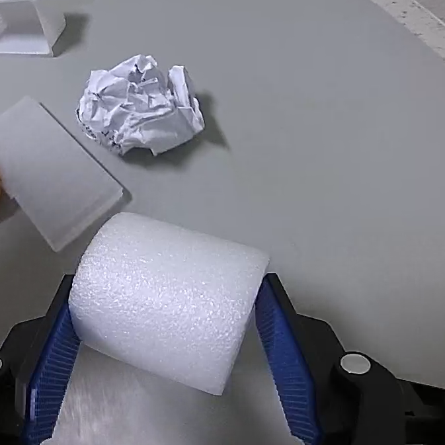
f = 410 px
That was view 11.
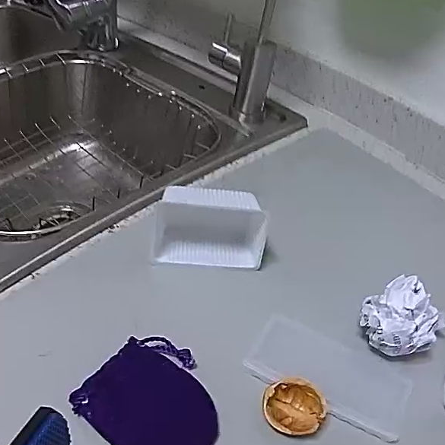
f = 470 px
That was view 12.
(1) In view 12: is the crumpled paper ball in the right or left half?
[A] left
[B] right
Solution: [B]
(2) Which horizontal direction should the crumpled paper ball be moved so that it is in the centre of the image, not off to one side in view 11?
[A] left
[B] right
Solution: [B]
